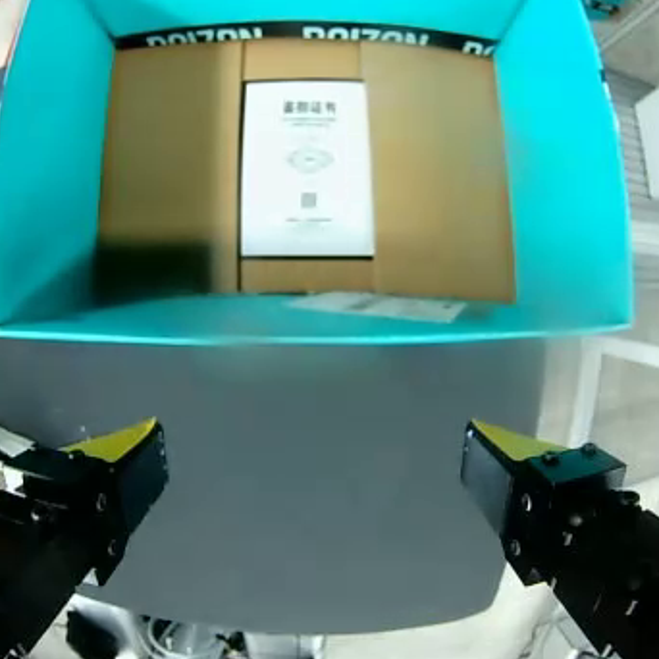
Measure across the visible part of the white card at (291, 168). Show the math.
Physical span ≈ 11.3 cm
Endpoints: (241, 168), (370, 168)
Span in the image = 370 − 241 = 129 px
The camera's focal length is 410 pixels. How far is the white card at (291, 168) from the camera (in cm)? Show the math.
Distance = focal length × physical span ÷ span in the image = 410 × 11.3 ÷ 129 = 35.9 cm
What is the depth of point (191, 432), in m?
0.35
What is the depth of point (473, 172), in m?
0.34
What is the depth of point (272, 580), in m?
0.35
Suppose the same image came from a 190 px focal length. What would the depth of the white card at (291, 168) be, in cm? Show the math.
Distance = focal length × physical span ÷ span in the image = 190 × 11.3 ÷ 129 = 16.6 cm
